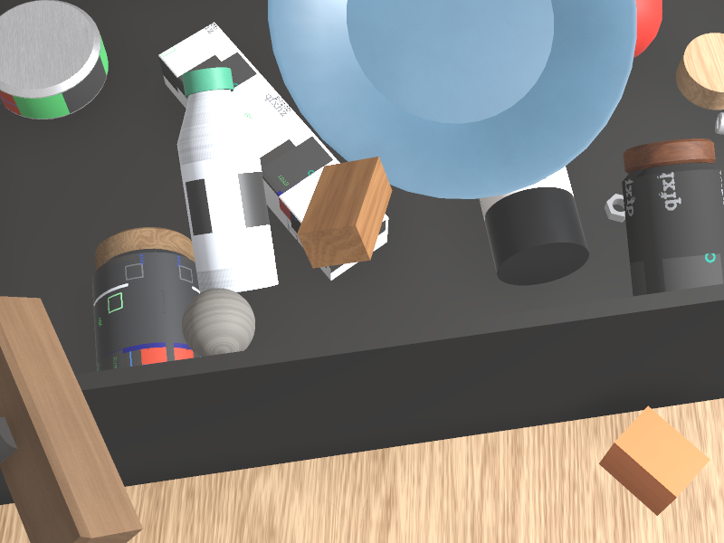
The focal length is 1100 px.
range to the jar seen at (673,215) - 67.4 centimetres
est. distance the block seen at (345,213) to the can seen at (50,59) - 29.2 centimetres
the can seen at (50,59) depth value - 76.8 centimetres
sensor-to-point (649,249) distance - 68.3 centimetres
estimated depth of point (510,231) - 69.3 centimetres
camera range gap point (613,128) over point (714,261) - 11.4 centimetres
